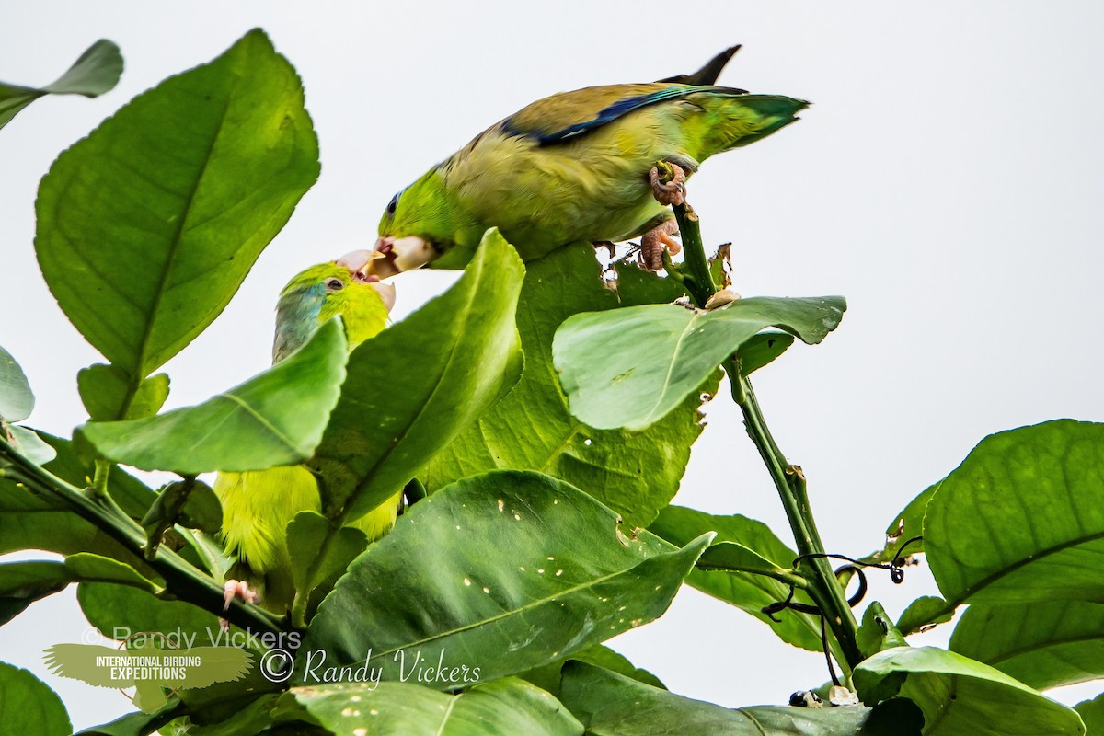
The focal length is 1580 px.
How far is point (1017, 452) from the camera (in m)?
0.401
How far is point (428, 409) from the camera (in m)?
0.362
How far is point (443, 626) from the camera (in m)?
0.377
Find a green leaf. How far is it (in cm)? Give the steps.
Pixel: (495, 580)
Endpoints: (313, 620), (707, 541)
Size in pixels = √((707 - 313)² + (620 - 541)²) = 402 px
Real size ≈ 9.6 cm
Distance from the camera = focal length × real size / size in pixels = 1580 × 9.6 / 402 = 37.7 cm
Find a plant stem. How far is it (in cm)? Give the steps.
Pixel: (775, 459)
Endpoints: (672, 208), (855, 664)
Size in pixels = √((855 - 672)² + (664 - 208)²) = 491 px
Real size ≈ 13.2 cm
Distance from the camera = focal length × real size / size in pixels = 1580 × 13.2 / 491 = 42.5 cm
